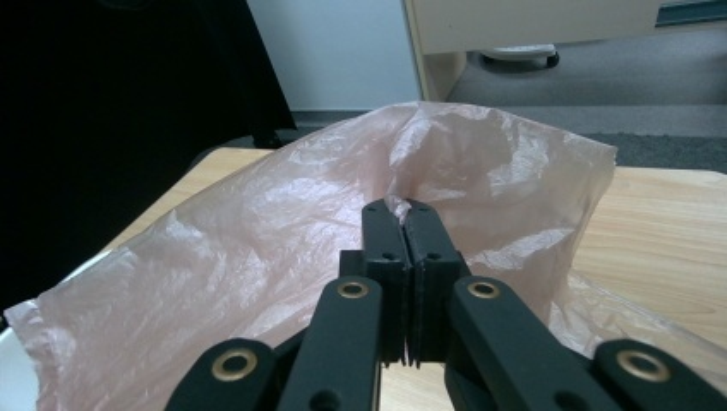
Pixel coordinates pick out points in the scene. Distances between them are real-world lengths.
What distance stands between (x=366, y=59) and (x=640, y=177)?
139.1cm

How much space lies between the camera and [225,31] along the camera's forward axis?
142.2 cm

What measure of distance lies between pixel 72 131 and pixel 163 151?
1.103 feet

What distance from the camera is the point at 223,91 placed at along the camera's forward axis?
66.11 inches

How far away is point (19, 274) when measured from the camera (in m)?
1.236

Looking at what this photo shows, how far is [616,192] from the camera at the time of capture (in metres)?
0.402

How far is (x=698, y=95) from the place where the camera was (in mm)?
1344

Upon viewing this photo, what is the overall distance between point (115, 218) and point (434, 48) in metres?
1.441

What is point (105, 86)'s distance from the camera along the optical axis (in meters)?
1.330

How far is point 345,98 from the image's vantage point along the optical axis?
5.984 ft

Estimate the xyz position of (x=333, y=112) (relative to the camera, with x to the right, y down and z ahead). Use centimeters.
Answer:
(-14.5, -48.3, 190.8)

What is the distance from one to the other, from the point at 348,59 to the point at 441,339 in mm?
1722

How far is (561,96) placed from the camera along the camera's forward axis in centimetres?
157.0

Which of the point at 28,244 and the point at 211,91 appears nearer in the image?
the point at 28,244

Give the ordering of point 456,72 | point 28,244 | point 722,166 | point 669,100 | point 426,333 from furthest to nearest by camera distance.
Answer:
point 456,72 → point 669,100 → point 28,244 → point 722,166 → point 426,333

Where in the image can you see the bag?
(283,257)

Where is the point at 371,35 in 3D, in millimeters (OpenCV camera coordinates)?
(39, -709, 1533)

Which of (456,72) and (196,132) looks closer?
(196,132)
